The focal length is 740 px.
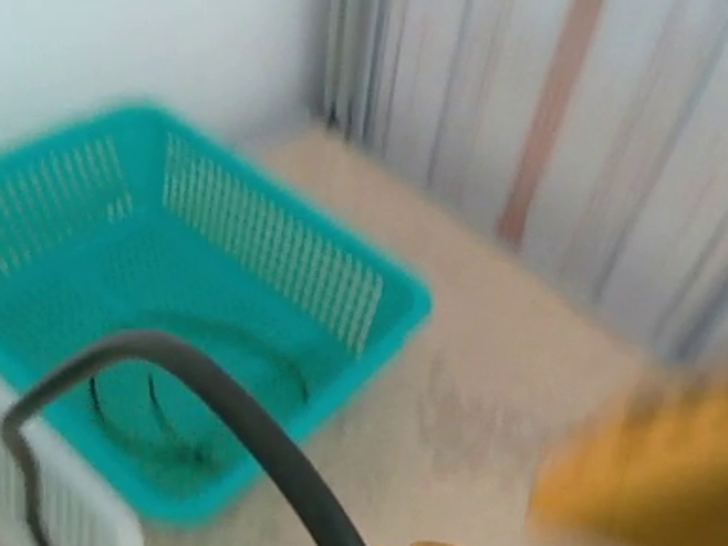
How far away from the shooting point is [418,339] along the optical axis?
0.656 meters

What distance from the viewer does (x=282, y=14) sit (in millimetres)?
842

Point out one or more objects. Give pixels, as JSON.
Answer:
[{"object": "black cable", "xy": [282, 482]}]

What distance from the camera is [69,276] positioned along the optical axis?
0.654 metres

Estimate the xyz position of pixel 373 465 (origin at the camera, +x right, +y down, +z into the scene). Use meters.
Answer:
(0.008, 0.149, 0.563)

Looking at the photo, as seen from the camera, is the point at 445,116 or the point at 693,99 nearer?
the point at 693,99

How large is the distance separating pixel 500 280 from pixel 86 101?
1.413 ft

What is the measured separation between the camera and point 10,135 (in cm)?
67.6

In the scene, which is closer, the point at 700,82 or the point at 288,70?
the point at 700,82

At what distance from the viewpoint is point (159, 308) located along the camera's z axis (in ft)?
2.102

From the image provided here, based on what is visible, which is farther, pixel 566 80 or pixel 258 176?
pixel 566 80

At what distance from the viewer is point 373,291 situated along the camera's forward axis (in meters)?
0.584

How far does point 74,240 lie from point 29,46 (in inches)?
6.62

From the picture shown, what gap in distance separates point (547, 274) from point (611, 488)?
0.678 meters

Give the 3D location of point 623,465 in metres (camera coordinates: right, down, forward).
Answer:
(0.056, 0.041, 0.154)

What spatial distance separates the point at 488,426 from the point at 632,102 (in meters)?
0.313

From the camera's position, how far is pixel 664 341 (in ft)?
2.428

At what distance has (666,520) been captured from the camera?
0.157 meters
